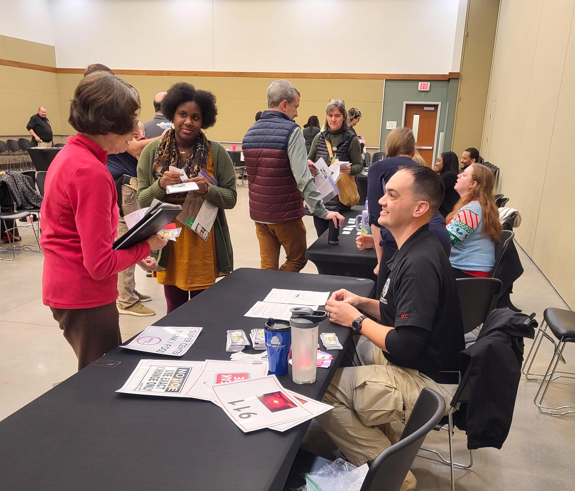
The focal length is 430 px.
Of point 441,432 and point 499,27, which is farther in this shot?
point 499,27

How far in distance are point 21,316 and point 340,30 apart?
10829mm

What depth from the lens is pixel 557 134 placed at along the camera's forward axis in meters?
4.59

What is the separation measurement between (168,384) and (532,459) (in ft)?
5.96

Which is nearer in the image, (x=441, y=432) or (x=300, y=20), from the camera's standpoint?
(x=441, y=432)

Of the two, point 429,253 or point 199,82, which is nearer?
point 429,253

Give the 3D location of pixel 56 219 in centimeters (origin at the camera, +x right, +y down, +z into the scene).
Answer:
(-75, -9, 141)

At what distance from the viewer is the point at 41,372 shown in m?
2.71

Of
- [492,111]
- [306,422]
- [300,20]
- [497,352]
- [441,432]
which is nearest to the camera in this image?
[306,422]

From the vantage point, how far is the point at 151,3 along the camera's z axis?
12281 millimetres

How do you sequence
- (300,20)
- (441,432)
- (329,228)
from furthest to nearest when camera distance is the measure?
(300,20) → (329,228) → (441,432)

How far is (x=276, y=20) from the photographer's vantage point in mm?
11781

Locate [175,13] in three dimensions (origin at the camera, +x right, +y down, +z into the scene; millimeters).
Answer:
(-3167, -6549, 12219)

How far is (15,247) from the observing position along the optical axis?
545 centimetres

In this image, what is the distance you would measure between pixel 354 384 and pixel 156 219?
0.91 metres

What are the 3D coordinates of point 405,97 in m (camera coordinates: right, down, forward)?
(3.17, -3.96, 11.60)

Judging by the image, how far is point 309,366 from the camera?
1233 mm

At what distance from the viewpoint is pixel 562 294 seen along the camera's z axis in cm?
396

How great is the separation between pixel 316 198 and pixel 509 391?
1.86 metres

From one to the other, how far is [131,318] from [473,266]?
260 cm

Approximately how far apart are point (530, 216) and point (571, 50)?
1.90m

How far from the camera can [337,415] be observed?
1.51m

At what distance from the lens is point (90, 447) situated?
975mm
